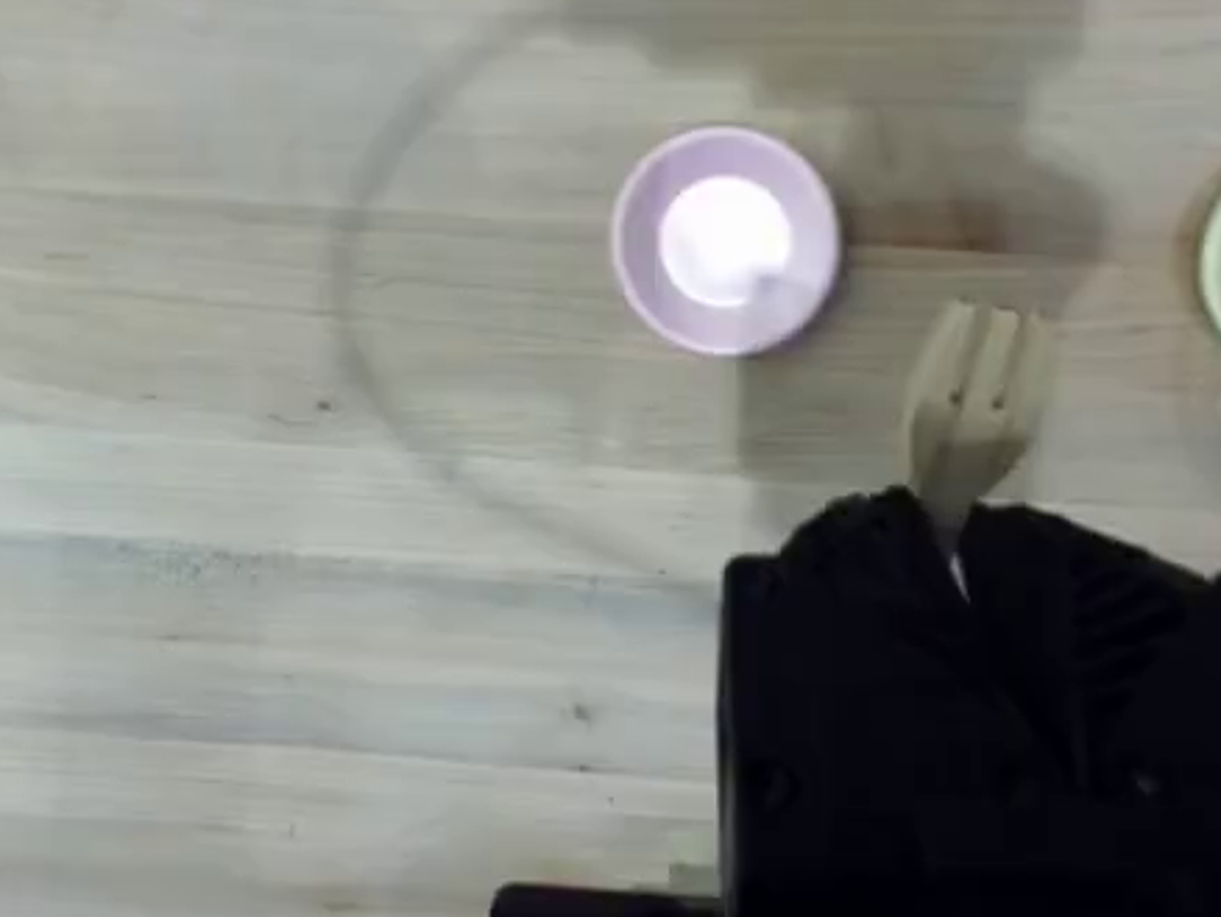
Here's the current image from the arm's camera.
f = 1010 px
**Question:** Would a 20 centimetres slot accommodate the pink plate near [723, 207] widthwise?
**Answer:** yes

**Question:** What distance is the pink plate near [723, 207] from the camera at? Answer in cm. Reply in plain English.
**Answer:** Seen from the camera, the pink plate near [723, 207] lies at a depth of 35.5 centimetres.

